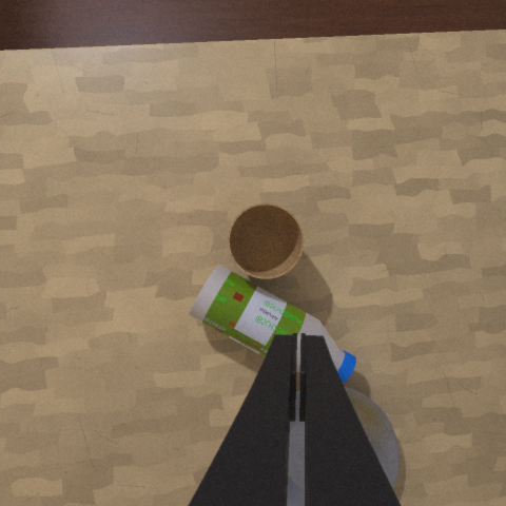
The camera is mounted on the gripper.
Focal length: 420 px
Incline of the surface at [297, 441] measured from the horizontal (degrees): 0 deg
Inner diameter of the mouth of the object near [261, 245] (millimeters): 70 mm
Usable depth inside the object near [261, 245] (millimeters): 57 mm
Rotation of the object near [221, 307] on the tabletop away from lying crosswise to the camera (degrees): 30 deg
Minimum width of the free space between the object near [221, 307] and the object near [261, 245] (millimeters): 7 mm
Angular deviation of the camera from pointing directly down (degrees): 3 deg
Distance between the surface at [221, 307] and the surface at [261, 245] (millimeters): 91 mm
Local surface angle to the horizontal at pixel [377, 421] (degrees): 31 deg
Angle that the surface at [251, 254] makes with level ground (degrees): 0 deg
